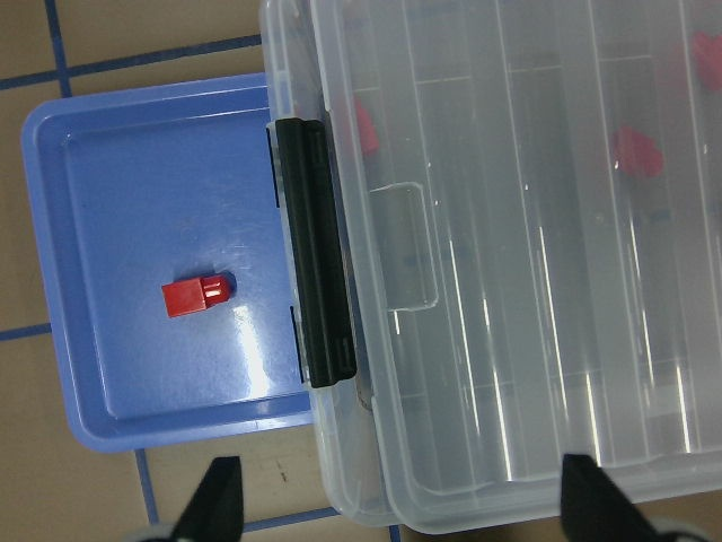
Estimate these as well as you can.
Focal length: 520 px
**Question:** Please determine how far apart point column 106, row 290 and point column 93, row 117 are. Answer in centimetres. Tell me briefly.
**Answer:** 16.7 cm

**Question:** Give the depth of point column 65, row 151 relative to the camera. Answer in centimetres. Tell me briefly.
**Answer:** That's 51.2 cm.

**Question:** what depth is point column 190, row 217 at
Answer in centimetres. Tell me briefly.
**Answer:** Looks like 51.7 cm.

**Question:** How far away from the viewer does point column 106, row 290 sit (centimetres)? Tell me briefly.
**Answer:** Around 51.9 cm.

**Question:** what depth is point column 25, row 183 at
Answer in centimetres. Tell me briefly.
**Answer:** Roughly 51.3 cm.

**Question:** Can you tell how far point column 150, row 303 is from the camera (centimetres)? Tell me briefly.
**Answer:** That's 52.1 cm.

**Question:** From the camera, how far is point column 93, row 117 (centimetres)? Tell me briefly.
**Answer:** Roughly 49.6 cm.

